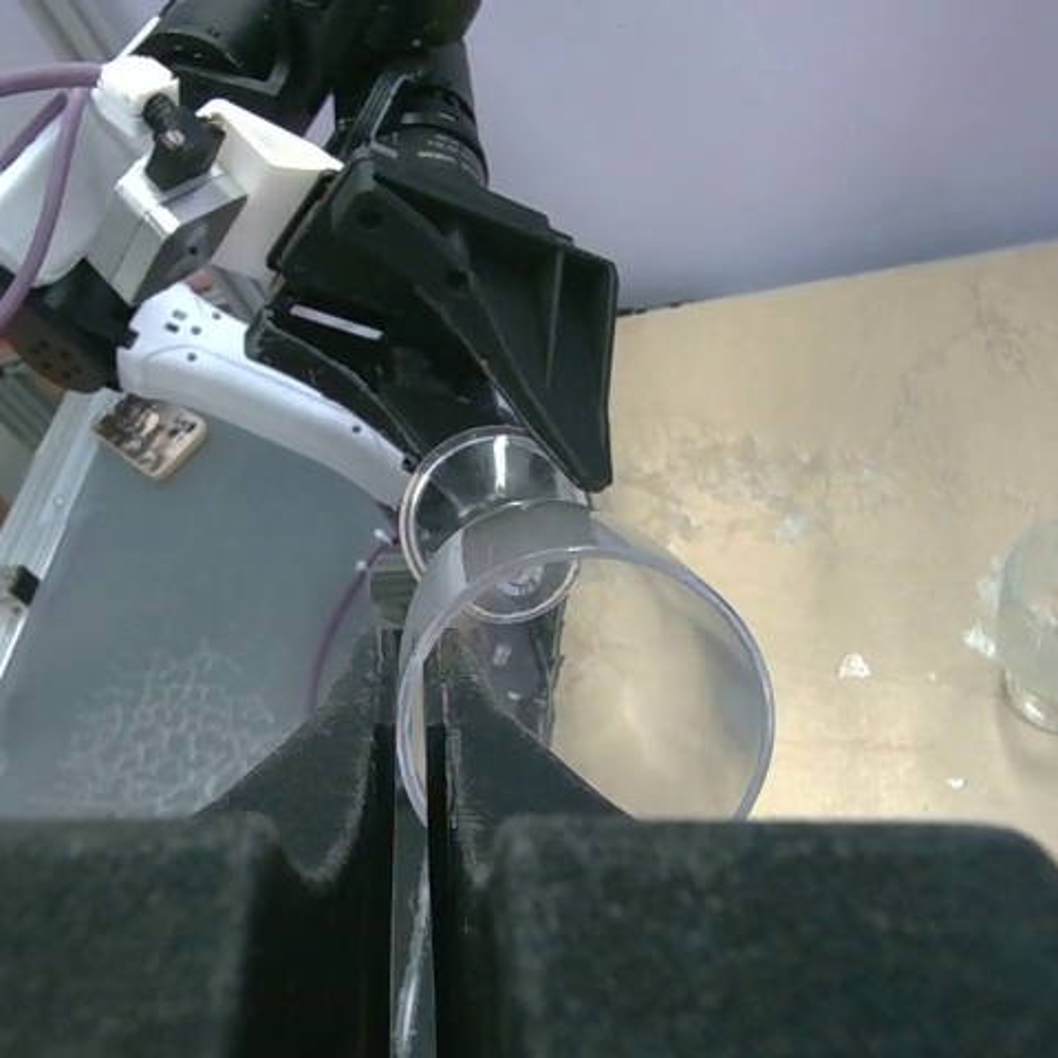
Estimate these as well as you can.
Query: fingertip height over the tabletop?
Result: 43.9 cm
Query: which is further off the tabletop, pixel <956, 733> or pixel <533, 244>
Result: Pixel <533, 244>
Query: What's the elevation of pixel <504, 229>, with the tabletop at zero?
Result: 37.5 cm
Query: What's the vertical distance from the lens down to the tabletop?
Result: 55.8 cm
